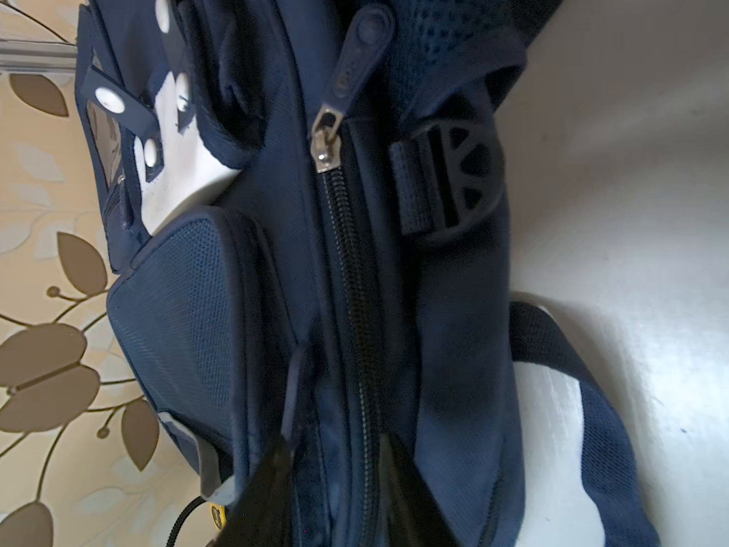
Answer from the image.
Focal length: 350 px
lateral gap from the gripper to the backpack strap at (603, 467) (inches) = 4.2 to the right
approach-axis distance from the gripper tips to the backpack strap at (603, 467) (inches) = 1.0
up/down move to align with the backpack strap at (603, 467) (tool frame) (inches) = 1.6 down
